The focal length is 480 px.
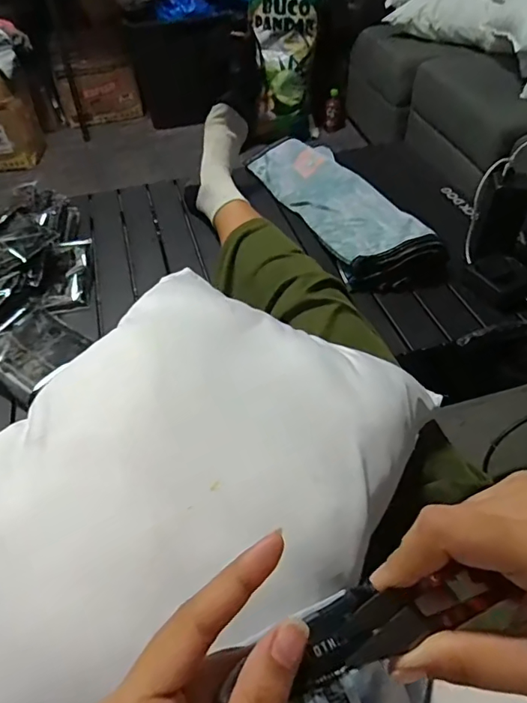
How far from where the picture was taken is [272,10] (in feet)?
5.753

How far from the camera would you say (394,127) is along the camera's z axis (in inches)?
69.63

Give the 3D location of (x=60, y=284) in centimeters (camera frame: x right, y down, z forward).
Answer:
(-32.7, -10.8, 77.4)

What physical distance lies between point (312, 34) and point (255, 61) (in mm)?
237

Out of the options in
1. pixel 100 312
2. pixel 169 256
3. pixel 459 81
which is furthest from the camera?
pixel 459 81

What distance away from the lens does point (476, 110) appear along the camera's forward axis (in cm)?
137.0

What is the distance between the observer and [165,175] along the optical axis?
6.667 feet

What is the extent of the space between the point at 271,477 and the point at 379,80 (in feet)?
6.341

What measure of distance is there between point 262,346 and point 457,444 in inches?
14.20

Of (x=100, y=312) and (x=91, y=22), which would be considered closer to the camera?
(x=100, y=312)

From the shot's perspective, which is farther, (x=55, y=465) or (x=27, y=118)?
(x=27, y=118)

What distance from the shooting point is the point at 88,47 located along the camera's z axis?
6.921 feet

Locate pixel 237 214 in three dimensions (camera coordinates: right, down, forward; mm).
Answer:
(-44, -227, 800)

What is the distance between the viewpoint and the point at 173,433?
1.062 feet

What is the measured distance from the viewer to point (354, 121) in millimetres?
2019

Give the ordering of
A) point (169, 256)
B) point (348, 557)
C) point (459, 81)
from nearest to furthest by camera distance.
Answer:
point (348, 557), point (169, 256), point (459, 81)

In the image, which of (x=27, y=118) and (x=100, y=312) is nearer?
(x=100, y=312)

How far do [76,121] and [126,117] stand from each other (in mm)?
246

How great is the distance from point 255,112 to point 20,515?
2050 millimetres

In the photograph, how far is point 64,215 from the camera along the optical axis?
85.4 centimetres

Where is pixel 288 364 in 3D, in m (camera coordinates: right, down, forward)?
(0.021, 0.011, 0.395)

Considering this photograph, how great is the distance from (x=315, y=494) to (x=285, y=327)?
173 mm

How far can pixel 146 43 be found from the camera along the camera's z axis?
200.0 centimetres
